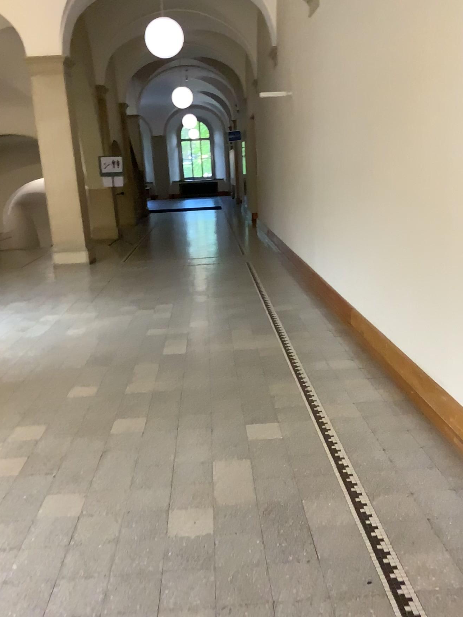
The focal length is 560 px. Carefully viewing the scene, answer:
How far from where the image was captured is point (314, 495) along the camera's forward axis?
2562 mm

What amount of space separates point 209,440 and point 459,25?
8.09 feet

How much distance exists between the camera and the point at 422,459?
9.24ft

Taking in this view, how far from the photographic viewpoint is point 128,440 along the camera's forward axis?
3184 millimetres

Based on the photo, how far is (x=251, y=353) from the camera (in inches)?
179

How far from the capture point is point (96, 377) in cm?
418

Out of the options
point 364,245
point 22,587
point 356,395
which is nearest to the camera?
point 22,587

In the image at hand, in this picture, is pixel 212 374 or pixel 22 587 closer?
pixel 22 587

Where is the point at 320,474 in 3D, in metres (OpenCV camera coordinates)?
(0.43, 0.81, 2.74)

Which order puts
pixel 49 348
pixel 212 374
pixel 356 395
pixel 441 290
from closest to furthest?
pixel 441 290 → pixel 356 395 → pixel 212 374 → pixel 49 348

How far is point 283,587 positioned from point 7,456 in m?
1.78

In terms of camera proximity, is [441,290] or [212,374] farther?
[212,374]

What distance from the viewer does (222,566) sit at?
2.14m

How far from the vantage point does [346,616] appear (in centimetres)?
188

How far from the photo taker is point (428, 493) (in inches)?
99.5

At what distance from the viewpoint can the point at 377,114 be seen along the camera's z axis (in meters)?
4.06

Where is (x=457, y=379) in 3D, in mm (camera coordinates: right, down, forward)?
(1200, 381, 2990)

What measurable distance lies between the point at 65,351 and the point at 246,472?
253 centimetres

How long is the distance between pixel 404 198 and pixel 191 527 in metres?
2.41

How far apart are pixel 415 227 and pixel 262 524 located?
80.2 inches

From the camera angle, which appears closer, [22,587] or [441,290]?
[22,587]

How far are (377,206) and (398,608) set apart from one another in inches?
114

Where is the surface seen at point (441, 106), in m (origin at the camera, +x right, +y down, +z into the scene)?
(1.11, -1.07, 2.98)
